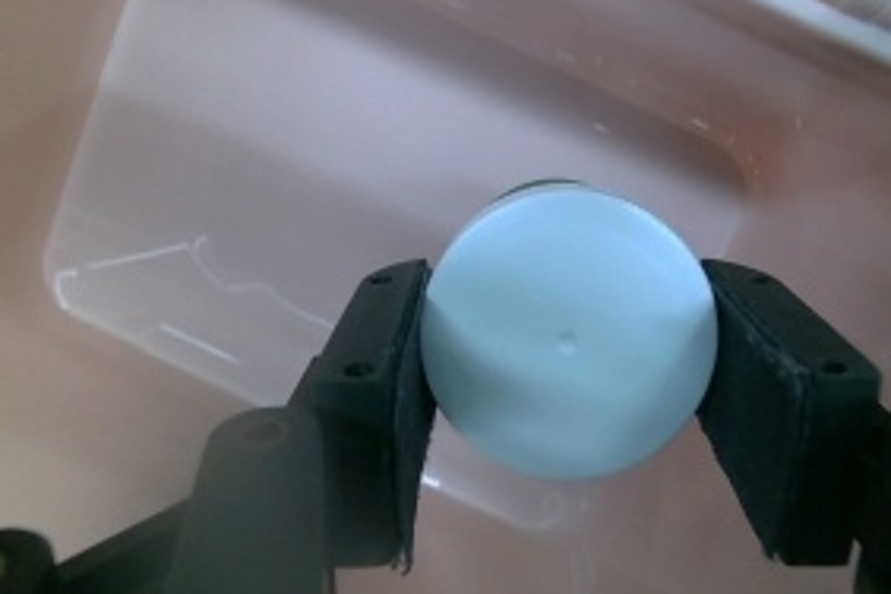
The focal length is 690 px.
Operator: I need the width of the round pale-blue cap located at (567, 355). Use cm. Reply in plain English.
Robot: Best guess: 3.9 centimetres.
